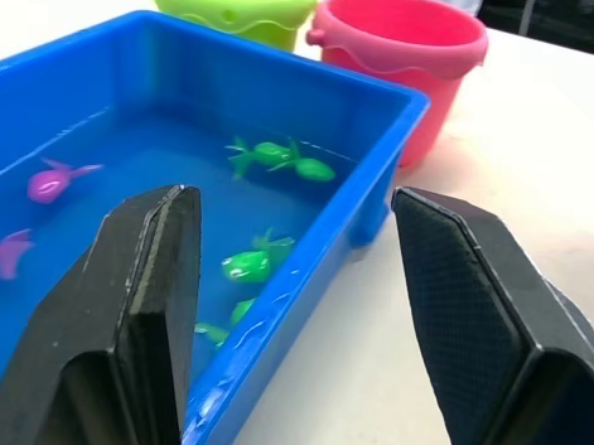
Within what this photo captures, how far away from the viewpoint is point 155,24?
1.009ft

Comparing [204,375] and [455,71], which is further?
[455,71]

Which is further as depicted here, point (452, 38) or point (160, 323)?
point (452, 38)

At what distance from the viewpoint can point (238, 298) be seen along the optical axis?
0.220 m

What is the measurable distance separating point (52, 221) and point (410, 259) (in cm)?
20.2

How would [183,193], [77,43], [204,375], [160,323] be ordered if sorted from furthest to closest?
1. [77,43]
2. [204,375]
3. [183,193]
4. [160,323]

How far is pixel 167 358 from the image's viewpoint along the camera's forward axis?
6.0 cm

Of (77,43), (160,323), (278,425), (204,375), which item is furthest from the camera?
(77,43)

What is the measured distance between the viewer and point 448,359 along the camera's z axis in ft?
0.240

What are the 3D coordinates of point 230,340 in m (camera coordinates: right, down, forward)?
(-0.019, 0.033, 0.136)

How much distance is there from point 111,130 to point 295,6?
14.7cm

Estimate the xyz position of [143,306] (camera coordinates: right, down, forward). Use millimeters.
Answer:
(-19, 10, 58)

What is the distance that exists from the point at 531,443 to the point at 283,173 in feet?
0.823

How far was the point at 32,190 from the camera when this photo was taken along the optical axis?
24.5 cm

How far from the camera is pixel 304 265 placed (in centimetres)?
16.5

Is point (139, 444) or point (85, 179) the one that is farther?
point (85, 179)

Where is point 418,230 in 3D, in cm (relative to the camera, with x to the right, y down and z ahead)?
(2.1, 0.1, 8.6)

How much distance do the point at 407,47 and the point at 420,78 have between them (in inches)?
0.80

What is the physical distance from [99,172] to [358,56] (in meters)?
0.167

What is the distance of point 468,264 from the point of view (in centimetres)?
6.8

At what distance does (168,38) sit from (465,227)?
0.287 m

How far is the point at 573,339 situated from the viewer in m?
0.058

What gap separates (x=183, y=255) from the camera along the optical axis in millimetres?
71
